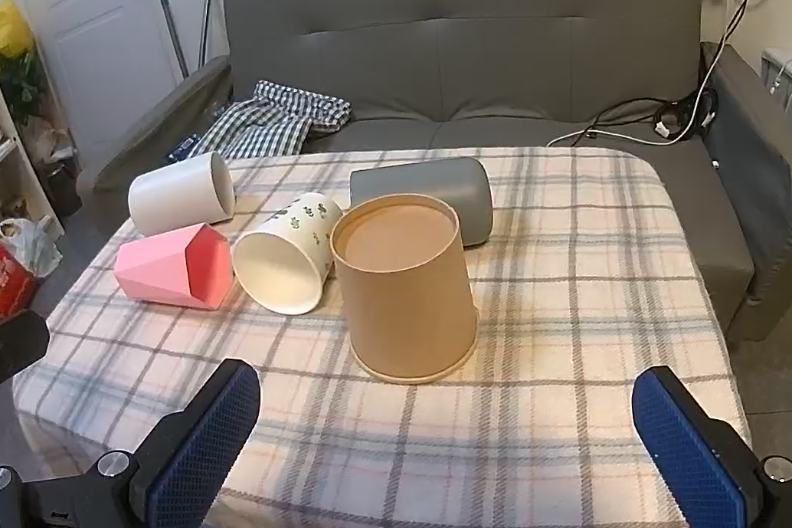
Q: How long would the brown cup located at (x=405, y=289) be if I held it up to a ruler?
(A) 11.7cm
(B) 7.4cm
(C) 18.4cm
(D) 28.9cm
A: (A)
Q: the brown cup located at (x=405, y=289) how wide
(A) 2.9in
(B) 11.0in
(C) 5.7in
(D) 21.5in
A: (A)
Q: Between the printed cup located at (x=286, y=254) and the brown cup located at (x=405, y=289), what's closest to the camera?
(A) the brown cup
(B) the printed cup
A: (A)
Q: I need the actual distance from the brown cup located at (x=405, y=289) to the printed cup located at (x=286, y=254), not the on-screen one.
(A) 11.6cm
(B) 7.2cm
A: (A)
